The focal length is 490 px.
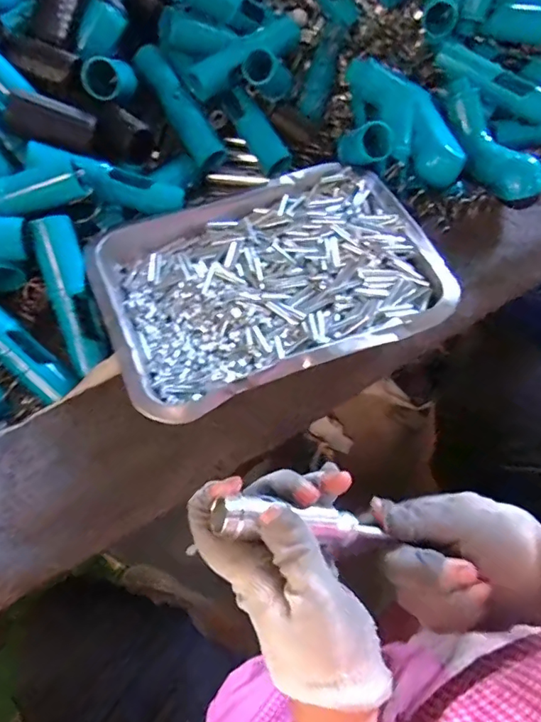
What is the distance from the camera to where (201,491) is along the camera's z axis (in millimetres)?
265

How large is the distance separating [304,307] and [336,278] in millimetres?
36

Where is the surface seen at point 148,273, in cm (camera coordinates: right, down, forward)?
(-9.8, -6.9, 39.2)

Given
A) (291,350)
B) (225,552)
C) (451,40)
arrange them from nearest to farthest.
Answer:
(225,552)
(291,350)
(451,40)

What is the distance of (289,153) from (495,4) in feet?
0.83

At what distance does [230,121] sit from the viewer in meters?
0.46

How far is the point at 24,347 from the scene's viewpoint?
37.0 cm

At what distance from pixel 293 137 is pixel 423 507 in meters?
0.37

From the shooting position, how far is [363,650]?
8.88 inches

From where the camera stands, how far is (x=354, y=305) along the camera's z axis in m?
0.38

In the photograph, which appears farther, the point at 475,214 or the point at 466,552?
the point at 475,214

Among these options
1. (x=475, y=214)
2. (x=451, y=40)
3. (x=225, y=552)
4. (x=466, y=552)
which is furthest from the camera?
(x=451, y=40)

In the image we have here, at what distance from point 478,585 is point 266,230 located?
0.975 ft

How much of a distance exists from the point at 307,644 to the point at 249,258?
0.28 meters

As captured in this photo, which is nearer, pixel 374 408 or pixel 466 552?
pixel 466 552

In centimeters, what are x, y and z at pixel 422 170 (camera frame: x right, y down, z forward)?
(13.7, -17.1, 44.4)

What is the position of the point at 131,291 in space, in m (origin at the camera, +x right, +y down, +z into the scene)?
(-0.108, -0.054, 0.383)

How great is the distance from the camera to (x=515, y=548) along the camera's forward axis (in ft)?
0.95

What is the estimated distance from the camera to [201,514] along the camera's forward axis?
0.864ft

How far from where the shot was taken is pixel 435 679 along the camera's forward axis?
1.251 ft

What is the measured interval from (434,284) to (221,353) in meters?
0.17

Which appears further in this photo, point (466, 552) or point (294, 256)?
point (294, 256)

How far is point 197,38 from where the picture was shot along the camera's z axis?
0.45 metres
